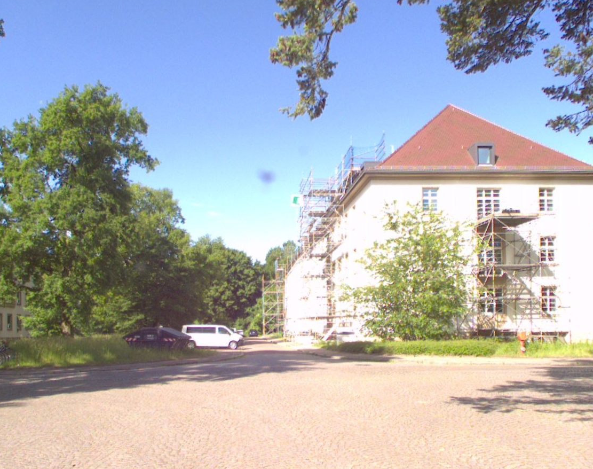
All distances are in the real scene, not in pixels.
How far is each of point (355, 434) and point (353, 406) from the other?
2476 millimetres

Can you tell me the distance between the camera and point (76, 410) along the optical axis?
9527 mm

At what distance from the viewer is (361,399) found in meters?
10.8

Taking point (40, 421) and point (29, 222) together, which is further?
point (29, 222)

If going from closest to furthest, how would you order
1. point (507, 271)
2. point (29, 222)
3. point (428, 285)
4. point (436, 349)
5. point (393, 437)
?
1. point (393, 437)
2. point (436, 349)
3. point (428, 285)
4. point (507, 271)
5. point (29, 222)

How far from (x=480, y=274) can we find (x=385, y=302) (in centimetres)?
1072

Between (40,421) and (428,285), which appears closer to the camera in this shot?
(40,421)

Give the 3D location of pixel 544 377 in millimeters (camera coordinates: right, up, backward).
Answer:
(7351, -4261, -15601)

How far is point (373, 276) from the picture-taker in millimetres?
32139

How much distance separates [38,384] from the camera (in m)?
14.4

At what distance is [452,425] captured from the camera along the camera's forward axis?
26.0ft

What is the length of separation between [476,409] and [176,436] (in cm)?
568

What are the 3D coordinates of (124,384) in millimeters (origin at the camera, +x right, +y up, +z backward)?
(-5070, -4302, -14338)

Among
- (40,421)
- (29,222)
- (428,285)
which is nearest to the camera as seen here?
(40,421)

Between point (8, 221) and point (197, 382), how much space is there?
3364 cm

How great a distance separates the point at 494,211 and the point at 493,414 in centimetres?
3117

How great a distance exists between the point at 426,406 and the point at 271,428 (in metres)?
3.83

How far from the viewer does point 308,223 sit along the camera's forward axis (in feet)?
169

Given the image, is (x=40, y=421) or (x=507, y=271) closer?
(x=40, y=421)

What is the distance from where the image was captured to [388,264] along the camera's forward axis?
1177 inches

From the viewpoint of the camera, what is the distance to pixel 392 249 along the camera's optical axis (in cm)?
3135

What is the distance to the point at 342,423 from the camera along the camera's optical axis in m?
7.99

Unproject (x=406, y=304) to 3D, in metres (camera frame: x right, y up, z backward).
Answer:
(6.37, -4.17, -30.63)
